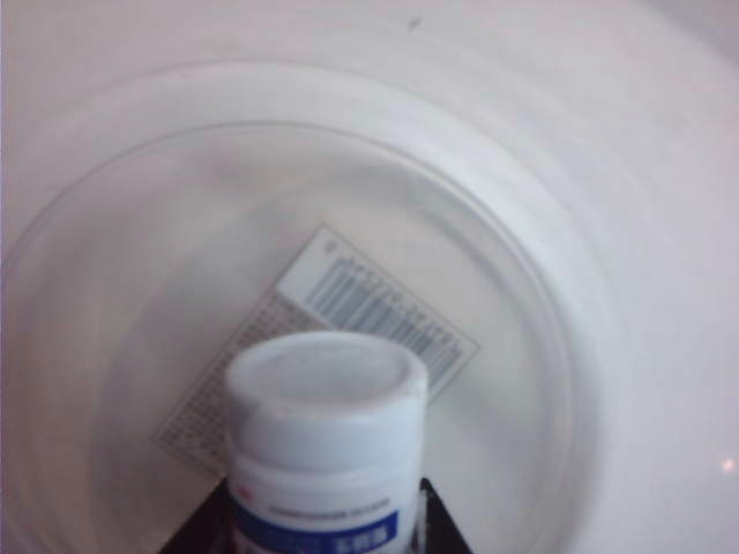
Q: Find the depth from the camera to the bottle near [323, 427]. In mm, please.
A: 76
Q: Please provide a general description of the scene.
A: A white capped bottle with blue and white printing appears at the bottom of the view, with dark shapes on either side of it. Behind it is a round, transparent container bearing a printed sticker, resting on a pale surface. The image is somewhat blurry.
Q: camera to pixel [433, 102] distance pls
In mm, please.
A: 110
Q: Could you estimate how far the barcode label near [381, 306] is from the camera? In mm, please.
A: 116
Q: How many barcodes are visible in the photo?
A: There is one barcode visible.
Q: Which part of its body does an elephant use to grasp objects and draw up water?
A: An elephant uses its trunk to grasp objects and draw up water.
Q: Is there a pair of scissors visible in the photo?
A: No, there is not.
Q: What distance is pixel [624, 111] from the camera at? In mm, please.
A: 109
